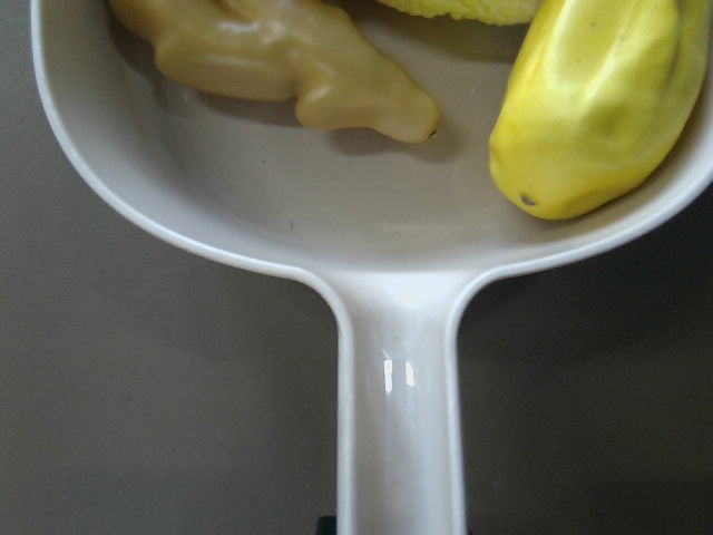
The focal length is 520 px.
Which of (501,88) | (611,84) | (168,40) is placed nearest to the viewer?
(611,84)

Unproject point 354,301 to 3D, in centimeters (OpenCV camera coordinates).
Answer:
(-0.1, 0.9, 15.3)

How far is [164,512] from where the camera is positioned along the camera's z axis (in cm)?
22.0

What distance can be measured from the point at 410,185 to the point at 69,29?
0.130 m

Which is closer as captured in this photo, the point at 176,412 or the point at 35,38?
the point at 35,38

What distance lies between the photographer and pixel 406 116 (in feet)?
0.615

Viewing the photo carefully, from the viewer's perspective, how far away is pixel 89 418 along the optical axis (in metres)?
0.219

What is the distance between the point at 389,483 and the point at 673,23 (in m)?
0.151

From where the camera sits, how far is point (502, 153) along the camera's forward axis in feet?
0.504

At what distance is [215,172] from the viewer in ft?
0.678

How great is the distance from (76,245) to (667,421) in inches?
10.09

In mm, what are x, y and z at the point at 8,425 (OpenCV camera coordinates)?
(-149, 66, 220)

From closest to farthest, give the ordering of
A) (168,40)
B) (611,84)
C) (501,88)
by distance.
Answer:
1. (611,84)
2. (168,40)
3. (501,88)

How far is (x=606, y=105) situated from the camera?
0.464 ft

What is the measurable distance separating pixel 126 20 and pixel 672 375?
25.1 centimetres

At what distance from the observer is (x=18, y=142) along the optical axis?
8.47 inches

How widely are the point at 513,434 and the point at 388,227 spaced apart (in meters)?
0.100

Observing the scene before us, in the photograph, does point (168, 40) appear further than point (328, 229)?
No

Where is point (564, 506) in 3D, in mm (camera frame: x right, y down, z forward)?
(86, 98, 215)

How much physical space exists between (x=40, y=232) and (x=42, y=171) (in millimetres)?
26

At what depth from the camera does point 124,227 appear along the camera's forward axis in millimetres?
216

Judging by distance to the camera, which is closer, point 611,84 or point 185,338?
point 611,84

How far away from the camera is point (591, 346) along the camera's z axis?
213 mm
